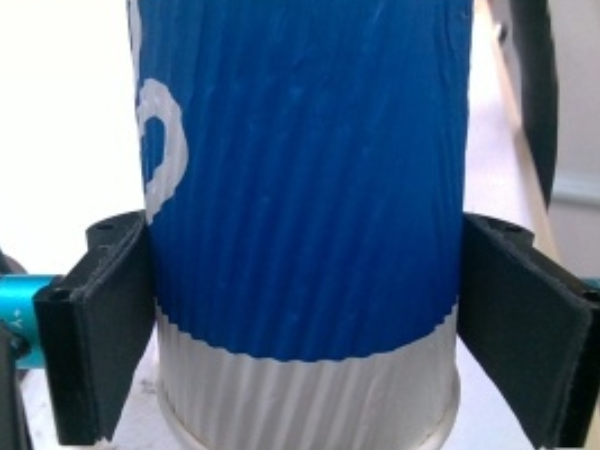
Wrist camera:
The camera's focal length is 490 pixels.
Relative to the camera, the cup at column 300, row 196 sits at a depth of 72 millimetres.
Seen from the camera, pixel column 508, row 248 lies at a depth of 88 millimetres.
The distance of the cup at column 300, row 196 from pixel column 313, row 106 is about 13 millimetres.
